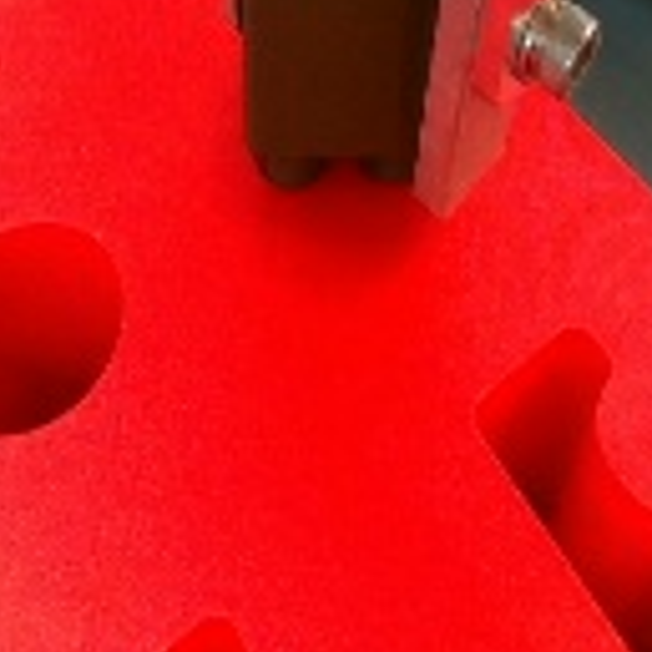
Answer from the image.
Depth reading at pixel column 128, row 447, in inches? 5.1 in.
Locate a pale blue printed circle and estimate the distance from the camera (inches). Pale blue printed circle not visible.
Judge whether the red board at pixel column 280, row 538 lies more than 11 in away from the camera. Return a boolean. False
